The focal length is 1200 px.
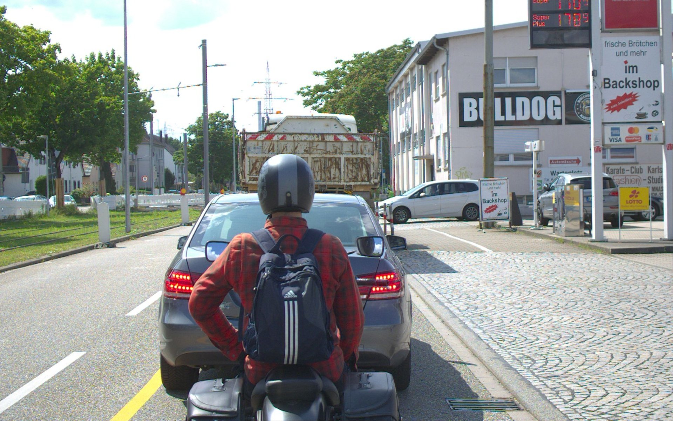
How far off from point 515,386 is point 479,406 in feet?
2.13

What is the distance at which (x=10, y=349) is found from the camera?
37.6 ft

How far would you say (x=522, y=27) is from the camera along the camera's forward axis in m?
49.4

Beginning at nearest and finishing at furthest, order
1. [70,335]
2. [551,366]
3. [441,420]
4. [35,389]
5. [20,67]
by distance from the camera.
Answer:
1. [441,420]
2. [35,389]
3. [551,366]
4. [70,335]
5. [20,67]

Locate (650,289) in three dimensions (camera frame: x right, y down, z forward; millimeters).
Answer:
(4224, 1108, 16025)

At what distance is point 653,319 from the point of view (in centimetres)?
1268

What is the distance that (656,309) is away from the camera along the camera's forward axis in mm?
13520

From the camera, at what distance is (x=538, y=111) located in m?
49.5

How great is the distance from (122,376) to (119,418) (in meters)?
2.00

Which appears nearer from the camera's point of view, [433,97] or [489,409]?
[489,409]

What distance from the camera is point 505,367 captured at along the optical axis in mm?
10110

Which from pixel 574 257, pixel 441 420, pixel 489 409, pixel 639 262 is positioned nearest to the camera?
pixel 441 420

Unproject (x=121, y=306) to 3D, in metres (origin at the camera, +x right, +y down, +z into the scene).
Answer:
(-2.71, 1.26, 15.30)

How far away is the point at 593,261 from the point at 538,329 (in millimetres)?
9483

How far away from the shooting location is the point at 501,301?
15283mm

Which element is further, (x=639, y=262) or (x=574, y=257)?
(x=574, y=257)

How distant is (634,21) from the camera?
1001 inches

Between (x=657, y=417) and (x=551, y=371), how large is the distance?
6.36 ft

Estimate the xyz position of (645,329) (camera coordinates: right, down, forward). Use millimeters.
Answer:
(3100, 1216, 11960)

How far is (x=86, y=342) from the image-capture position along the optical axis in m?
11.7

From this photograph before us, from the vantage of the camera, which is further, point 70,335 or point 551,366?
point 70,335

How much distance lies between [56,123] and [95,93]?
3010 millimetres

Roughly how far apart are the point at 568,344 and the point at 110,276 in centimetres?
1088
